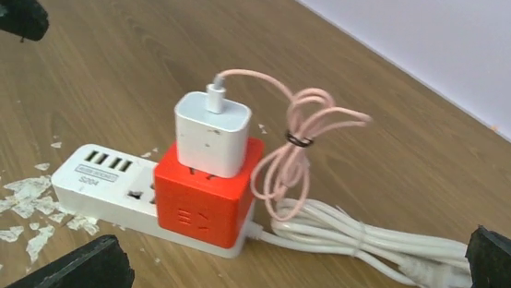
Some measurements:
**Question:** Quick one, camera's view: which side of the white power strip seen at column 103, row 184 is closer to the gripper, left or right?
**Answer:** right

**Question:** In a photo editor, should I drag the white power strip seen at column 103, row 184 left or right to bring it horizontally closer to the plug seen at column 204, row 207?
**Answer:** right

